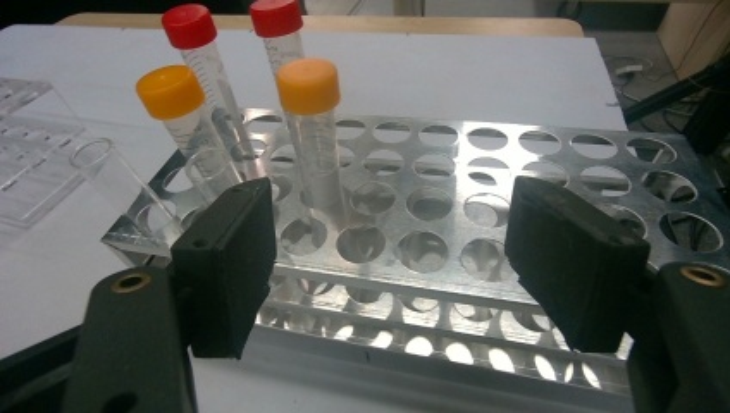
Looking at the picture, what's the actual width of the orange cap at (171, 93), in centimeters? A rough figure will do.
2 centimeters
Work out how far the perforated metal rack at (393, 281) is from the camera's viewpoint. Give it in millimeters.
129 millimeters
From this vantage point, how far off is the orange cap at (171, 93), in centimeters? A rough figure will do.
13 centimeters
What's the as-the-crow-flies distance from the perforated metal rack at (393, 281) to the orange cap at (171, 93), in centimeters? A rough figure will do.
10 centimeters
